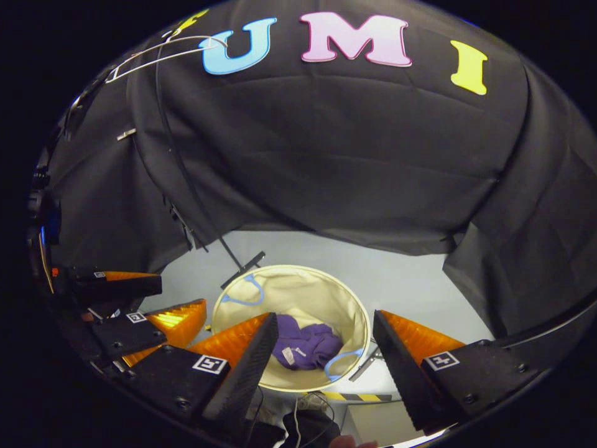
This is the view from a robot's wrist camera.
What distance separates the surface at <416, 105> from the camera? The camera is 42.9 cm from the surface at <416, 105>.
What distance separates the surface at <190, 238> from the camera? The camera is 113.8 cm from the surface at <190, 238>.
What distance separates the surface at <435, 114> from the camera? The camera is 42.8 cm from the surface at <435, 114>.
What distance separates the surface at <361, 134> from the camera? The camera is 55.9 cm from the surface at <361, 134>.
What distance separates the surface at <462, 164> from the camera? The camera is 51.1 cm from the surface at <462, 164>.
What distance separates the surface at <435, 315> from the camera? The camera is 59.7 cm from the surface at <435, 315>.
